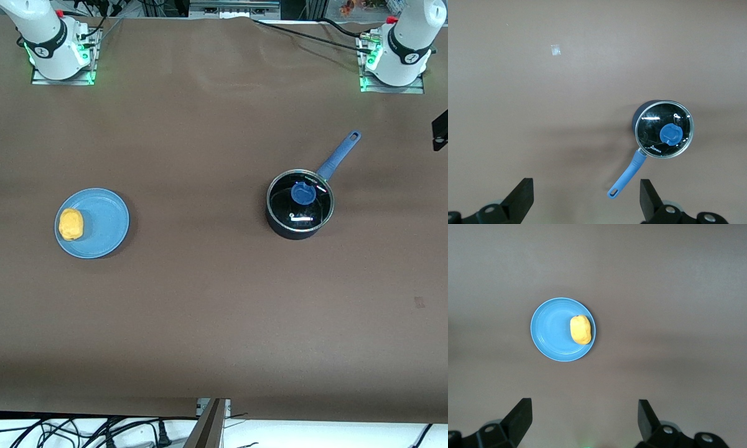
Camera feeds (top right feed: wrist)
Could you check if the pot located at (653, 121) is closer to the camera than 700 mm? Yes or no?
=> Yes.
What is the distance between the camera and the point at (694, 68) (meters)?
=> Approximately 0.573 m.
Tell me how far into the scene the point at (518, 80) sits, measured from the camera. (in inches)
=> Approximately 22.3 in.
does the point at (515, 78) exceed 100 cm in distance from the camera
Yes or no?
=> No.
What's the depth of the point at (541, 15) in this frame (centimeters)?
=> Approximately 53.7 cm.
